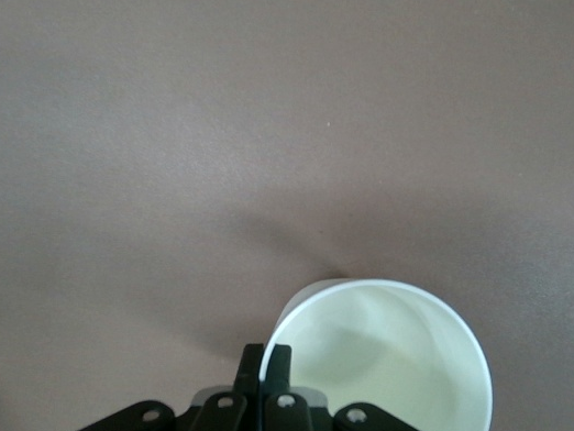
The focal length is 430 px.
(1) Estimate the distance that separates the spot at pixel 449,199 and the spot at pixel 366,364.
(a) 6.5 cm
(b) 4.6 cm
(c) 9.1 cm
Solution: c
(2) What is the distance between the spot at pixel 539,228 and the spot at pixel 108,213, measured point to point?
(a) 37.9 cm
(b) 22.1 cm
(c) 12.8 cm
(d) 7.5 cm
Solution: b
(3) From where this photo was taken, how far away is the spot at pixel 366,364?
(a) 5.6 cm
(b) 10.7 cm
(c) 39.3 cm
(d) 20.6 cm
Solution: d
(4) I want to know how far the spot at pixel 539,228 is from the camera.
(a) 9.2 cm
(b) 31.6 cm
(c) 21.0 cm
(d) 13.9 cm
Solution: c
